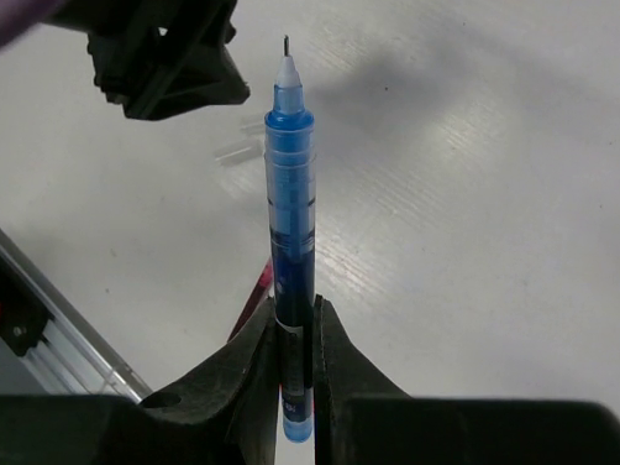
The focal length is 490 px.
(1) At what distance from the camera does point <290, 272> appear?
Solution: Roughly 10.8 centimetres
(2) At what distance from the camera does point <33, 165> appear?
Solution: Roughly 53.5 centimetres
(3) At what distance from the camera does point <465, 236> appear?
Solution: Roughly 34.3 centimetres
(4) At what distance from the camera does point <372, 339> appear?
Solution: Roughly 37.4 centimetres
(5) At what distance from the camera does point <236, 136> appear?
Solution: Roughly 42.2 centimetres
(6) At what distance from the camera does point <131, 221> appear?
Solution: Roughly 47.6 centimetres
